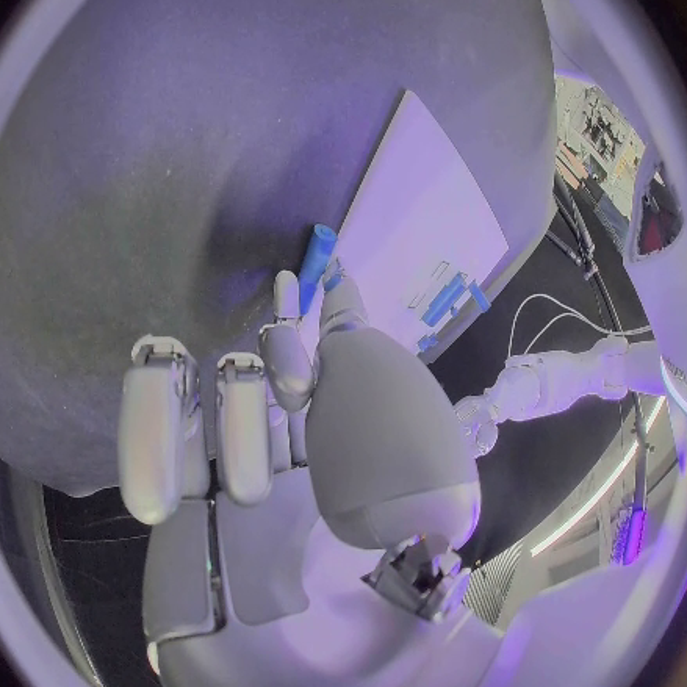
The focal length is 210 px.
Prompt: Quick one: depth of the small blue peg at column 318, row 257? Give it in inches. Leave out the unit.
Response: 4.4

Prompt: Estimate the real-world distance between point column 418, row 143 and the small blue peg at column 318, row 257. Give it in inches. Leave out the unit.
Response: 3.2

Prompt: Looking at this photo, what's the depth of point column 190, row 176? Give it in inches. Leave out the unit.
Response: 2.3

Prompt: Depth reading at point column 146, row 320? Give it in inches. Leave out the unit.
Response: 3.4

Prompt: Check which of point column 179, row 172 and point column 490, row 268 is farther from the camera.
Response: point column 490, row 268

